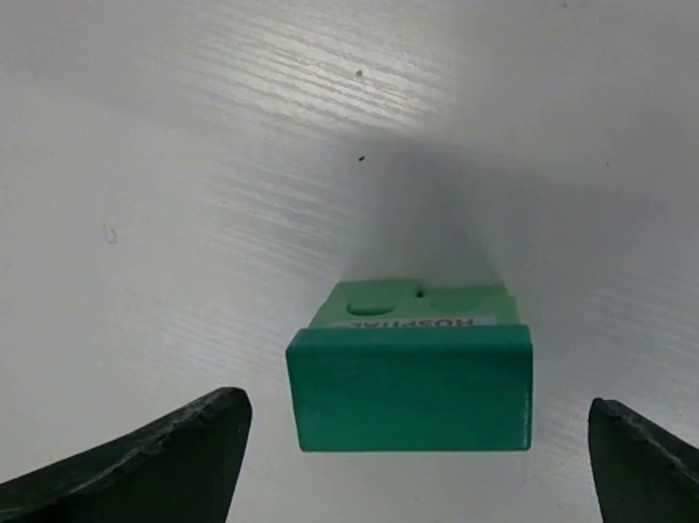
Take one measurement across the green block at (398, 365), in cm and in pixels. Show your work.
True size ≈ 5.8 cm
Edge pixels: (288, 365), (531, 365)
Apparent size = 531 - 288 = 243 px
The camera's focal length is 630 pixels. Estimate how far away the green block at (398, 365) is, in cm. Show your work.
Distance from the camera = focal length × true size / apparent size = 630 × 5.8 / 243 = 15.0 cm
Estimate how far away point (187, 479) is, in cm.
11.7
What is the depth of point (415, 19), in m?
0.190
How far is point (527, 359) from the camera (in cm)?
14.9
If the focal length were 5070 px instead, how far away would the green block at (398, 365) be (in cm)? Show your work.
Distance from the camera = focal length × true size / apparent size = 5070 × 5.8 / 243 = 121.0 cm
